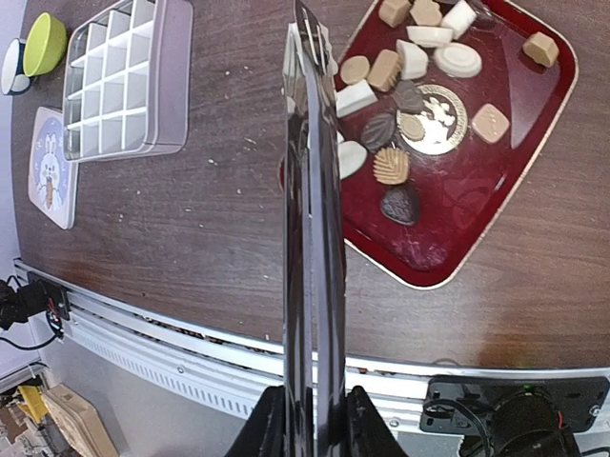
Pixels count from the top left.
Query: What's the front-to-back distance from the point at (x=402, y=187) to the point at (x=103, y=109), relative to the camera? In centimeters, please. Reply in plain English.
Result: The difference in camera distance, the point at (x=103, y=109) minus the point at (x=402, y=187), is 5.3 centimetres.
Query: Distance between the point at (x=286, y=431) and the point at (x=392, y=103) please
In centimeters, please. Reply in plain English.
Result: A straight line from the point at (x=286, y=431) to the point at (x=392, y=103) would be 22.9 centimetres long.
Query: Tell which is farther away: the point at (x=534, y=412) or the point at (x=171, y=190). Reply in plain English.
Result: Of the point at (x=534, y=412) and the point at (x=171, y=190), the one with the larger depth is the point at (x=171, y=190).
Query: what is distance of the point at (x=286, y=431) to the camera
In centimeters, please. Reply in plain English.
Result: The z-distance from the camera to the point at (x=286, y=431) is 7.5 centimetres.
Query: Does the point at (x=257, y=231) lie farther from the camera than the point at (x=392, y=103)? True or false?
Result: True
